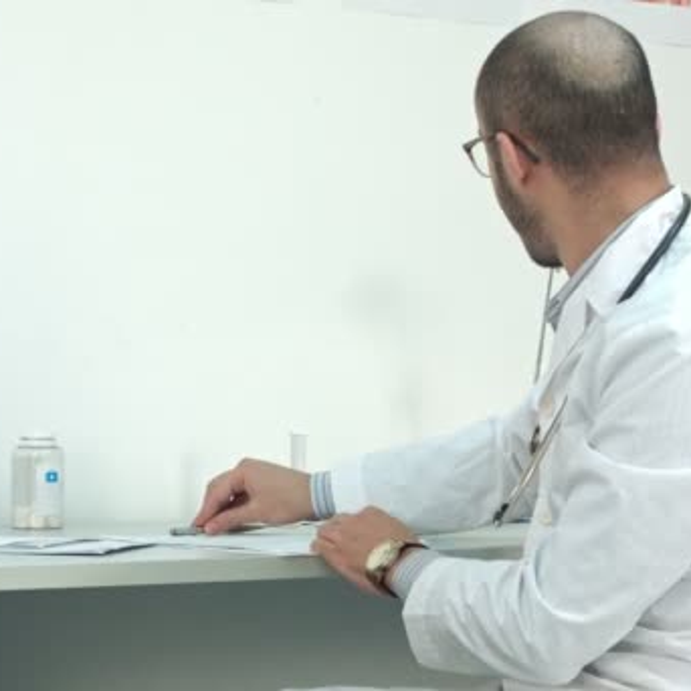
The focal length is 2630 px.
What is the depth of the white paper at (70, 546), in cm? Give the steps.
Endpoints: (7, 548), (151, 547)
Actual span ≈ 13.9 cm
Span in pixels = √((151 - 7)² + (548 - 547)²) = 144 px
Depth = focal length · actual span / span in pixels = 2630 · 13.9 / 144 = 253.9 cm
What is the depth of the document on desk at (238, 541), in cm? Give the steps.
Endpoints: (108, 538), (314, 538)
Actual span ≈ 20.7 cm
Span in pixels = 314 - 108 = 206 px
Depth = focal length · actual span / span in pixels = 2630 · 20.7 / 206 = 264.3 cm
